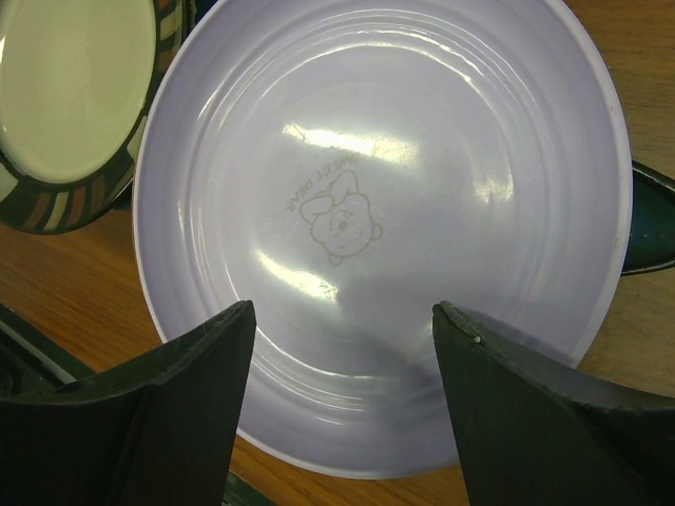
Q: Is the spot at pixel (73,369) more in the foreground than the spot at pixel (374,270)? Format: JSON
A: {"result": false}
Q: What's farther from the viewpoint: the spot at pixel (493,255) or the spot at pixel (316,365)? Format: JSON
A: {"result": "spot at pixel (316,365)"}
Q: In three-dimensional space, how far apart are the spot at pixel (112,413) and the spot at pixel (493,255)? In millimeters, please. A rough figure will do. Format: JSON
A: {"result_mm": 130}
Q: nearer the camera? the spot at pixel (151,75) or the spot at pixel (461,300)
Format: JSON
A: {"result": "spot at pixel (461,300)"}
